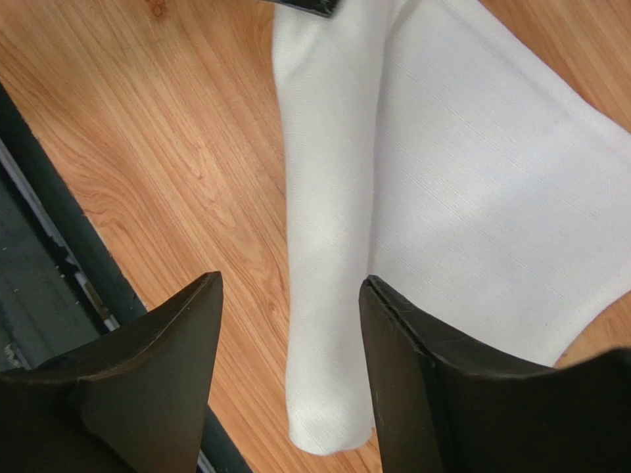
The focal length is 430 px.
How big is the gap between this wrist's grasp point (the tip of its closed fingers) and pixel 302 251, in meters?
0.069

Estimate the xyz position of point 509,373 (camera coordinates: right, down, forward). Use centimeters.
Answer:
(2.9, 2.1, 6.6)

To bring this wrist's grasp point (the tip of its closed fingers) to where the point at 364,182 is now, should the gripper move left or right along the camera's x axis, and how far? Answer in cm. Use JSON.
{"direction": "right", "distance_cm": 3.4}

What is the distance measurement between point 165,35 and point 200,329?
0.647ft

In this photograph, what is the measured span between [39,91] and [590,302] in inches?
13.55

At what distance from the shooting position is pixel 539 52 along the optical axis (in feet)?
0.701

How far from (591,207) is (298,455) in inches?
8.63

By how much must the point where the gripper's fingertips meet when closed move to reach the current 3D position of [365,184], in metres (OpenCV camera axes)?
(0.034, -0.043, 0.065)

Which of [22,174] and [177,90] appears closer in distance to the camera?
[177,90]

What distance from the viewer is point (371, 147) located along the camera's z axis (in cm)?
21.6

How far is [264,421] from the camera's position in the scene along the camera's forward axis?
266mm

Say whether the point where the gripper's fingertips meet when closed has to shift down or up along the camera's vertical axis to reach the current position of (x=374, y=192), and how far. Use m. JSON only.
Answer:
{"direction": "up", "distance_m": 0.041}

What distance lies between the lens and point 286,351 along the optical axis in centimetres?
25.7

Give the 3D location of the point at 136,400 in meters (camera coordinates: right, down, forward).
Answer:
(-0.031, 0.028, 0.070)

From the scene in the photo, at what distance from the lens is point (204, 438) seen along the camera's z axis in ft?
0.912

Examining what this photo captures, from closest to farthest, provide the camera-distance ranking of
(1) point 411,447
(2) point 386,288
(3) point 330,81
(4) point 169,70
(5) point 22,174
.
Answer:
(1) point 411,447 < (2) point 386,288 < (3) point 330,81 < (4) point 169,70 < (5) point 22,174

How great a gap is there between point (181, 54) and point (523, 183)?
20.2 centimetres

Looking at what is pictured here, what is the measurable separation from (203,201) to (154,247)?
0.045 meters

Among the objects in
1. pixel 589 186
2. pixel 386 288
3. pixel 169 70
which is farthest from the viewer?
pixel 169 70

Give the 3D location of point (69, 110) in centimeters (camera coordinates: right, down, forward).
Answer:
(-15.6, -8.0, 25.7)

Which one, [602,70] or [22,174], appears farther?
[22,174]

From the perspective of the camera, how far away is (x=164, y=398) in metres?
0.085

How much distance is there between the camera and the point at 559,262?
0.226m

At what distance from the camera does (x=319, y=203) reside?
8.25 inches

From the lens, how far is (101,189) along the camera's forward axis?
0.261 m

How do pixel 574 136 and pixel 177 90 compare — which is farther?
pixel 177 90

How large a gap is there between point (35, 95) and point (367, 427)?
0.938 feet
